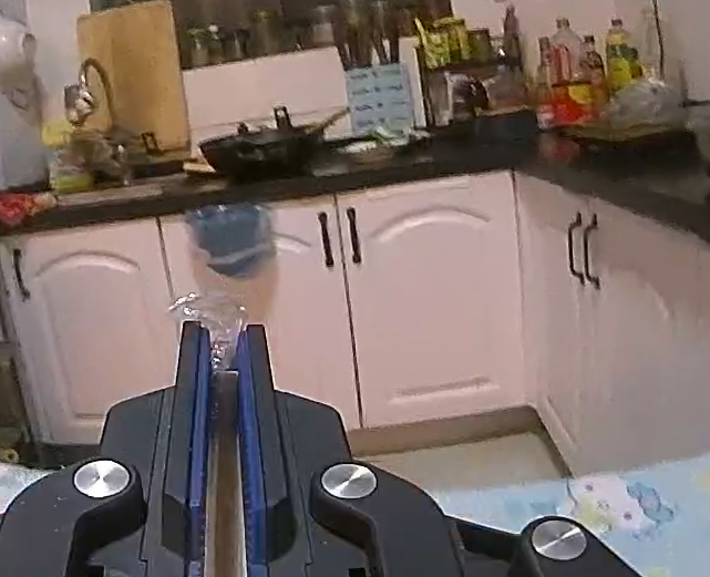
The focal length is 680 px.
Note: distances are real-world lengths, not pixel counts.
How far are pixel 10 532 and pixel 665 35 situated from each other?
1.926 m

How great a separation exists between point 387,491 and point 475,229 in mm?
1474

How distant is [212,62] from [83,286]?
2.801ft

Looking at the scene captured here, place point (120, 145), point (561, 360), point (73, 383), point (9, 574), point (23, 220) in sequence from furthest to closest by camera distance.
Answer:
point (120, 145)
point (73, 383)
point (23, 220)
point (561, 360)
point (9, 574)

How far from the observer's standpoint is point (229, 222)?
143.4 centimetres

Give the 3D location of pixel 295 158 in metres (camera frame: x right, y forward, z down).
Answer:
(-0.138, 1.569, -0.303)

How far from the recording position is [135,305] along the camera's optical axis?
155.1 centimetres

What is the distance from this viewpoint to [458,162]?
150.2 cm

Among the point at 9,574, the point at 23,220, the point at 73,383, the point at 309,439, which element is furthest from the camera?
the point at 73,383

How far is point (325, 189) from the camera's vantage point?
58.96 inches

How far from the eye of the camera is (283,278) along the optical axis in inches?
60.69

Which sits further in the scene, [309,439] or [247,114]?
[247,114]

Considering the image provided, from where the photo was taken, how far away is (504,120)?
175.6cm

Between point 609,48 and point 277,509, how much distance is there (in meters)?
1.883

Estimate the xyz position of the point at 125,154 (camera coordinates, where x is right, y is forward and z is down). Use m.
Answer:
(-0.657, 1.851, -0.381)

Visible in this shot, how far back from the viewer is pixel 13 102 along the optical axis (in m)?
1.793

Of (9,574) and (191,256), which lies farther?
(191,256)

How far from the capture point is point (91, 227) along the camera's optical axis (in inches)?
59.18

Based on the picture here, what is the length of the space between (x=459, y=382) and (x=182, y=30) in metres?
1.361

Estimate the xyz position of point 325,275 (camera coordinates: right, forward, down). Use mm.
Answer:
(-68, 1544, -30)

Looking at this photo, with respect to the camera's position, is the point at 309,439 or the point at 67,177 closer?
the point at 309,439

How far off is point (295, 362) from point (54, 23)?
1315mm

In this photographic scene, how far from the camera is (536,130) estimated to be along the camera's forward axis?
180.9 cm
